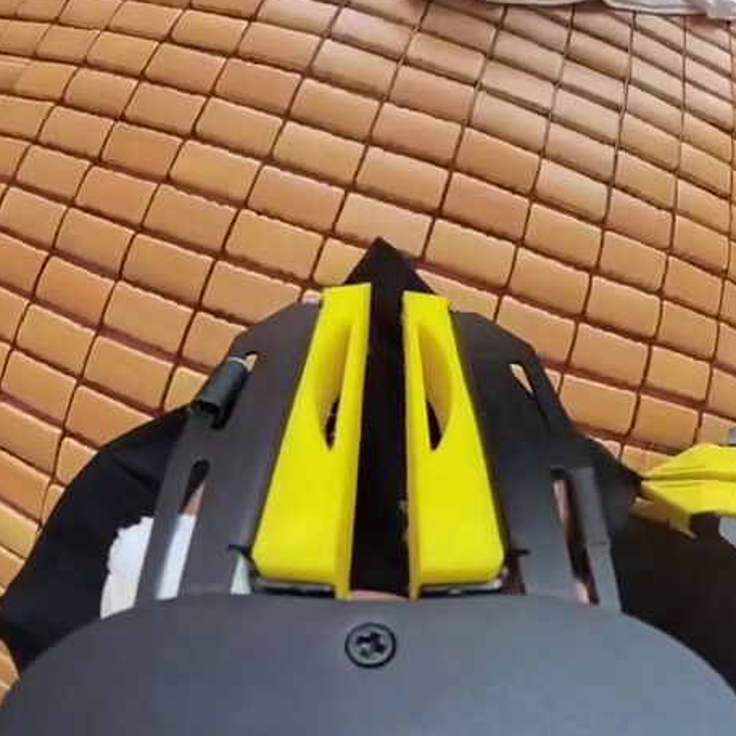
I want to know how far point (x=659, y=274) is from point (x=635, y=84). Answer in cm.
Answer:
13.8 centimetres
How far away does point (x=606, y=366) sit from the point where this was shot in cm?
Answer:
23.3 centimetres
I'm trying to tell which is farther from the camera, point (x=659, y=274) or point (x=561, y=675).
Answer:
Point (x=659, y=274)
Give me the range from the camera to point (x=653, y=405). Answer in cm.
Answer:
23.4 centimetres
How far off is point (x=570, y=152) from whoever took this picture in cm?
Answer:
23.3 centimetres
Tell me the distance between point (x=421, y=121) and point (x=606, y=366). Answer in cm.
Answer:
17.4 centimetres
